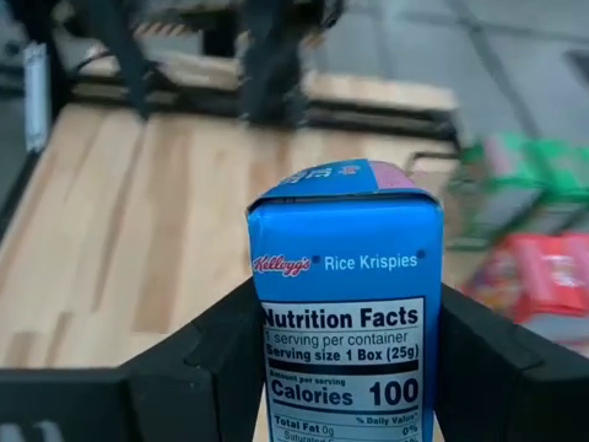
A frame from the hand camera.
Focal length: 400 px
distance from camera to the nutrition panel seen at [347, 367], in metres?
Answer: That's 0.088 metres.
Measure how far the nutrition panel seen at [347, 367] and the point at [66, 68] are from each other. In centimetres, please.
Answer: roughly 75.3 centimetres
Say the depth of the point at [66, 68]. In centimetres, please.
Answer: That's 66.4 centimetres.
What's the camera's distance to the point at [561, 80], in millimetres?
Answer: Estimated at 2739 millimetres.
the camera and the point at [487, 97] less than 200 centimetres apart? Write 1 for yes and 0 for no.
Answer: 0
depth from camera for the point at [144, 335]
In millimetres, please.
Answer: Maybe 495 millimetres.
